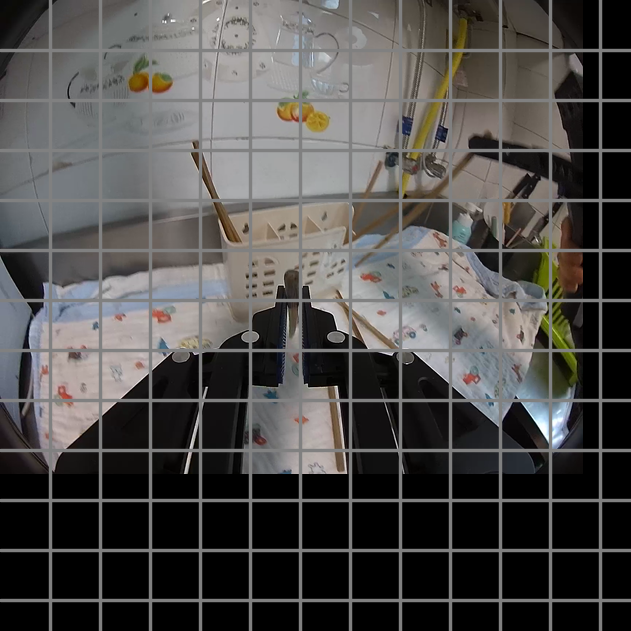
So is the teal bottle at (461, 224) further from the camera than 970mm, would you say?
No
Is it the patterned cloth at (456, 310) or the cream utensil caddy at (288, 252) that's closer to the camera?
cream utensil caddy
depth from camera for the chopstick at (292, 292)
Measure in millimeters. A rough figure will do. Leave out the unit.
118
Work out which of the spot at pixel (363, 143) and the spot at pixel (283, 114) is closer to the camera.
spot at pixel (283, 114)
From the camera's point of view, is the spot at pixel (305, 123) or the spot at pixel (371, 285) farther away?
spot at pixel (371, 285)
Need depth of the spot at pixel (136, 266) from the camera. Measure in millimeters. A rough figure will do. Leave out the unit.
307
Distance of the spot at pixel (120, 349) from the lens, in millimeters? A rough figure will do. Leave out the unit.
212
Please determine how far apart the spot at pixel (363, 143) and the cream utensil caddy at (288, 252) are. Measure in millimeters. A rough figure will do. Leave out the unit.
296
